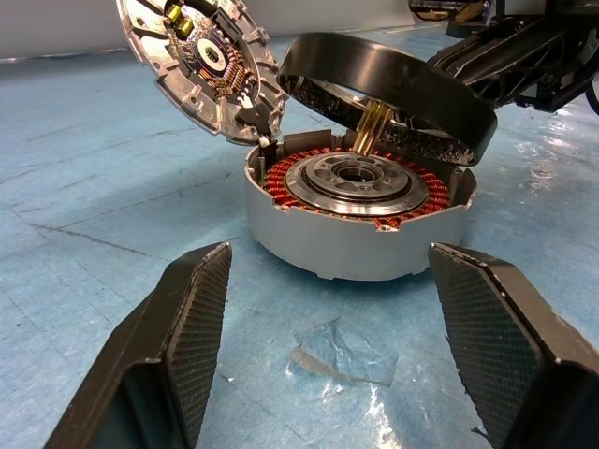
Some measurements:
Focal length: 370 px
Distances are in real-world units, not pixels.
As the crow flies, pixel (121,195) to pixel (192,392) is 15.0 centimeters.
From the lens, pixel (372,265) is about 12.5 centimeters away.
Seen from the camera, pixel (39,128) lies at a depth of 27.2 centimeters.
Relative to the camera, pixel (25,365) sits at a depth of 10.8 centimeters.
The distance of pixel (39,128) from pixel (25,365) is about 23.1 centimeters.
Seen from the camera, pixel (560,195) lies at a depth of 20.9 centimeters.
